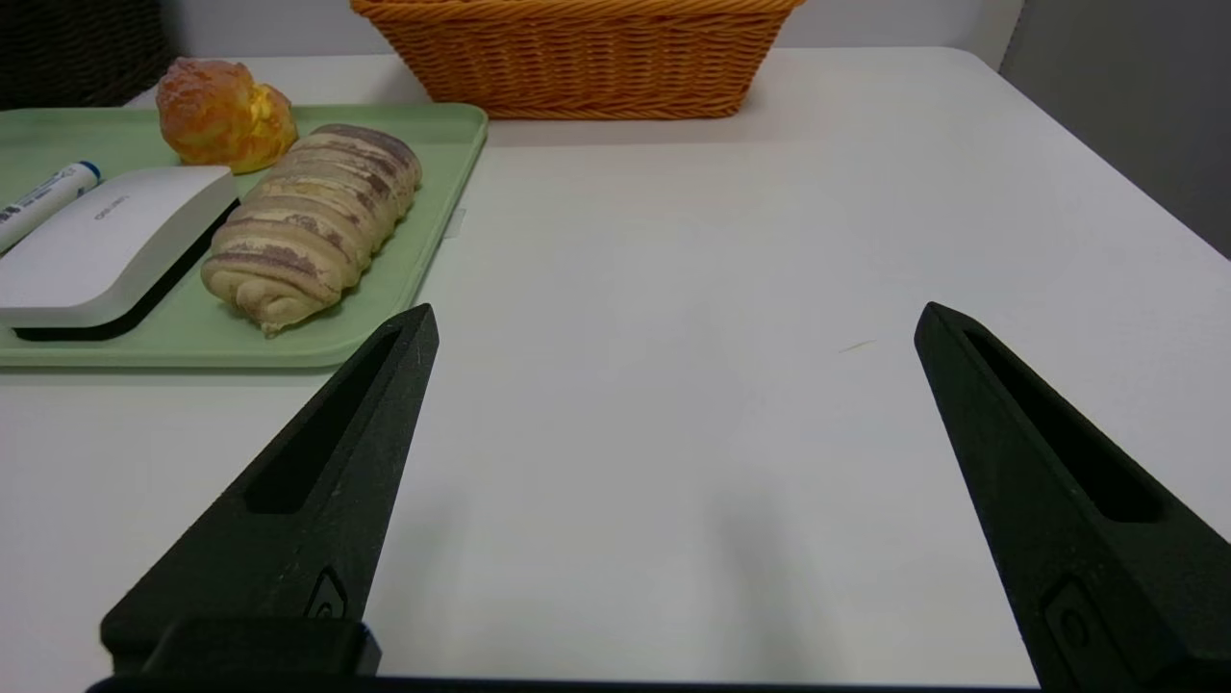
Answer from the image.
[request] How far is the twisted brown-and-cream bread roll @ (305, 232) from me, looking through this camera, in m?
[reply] I'd say 0.265 metres.
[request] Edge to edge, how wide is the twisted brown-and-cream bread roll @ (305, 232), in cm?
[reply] I'd put it at 6.2 centimetres.
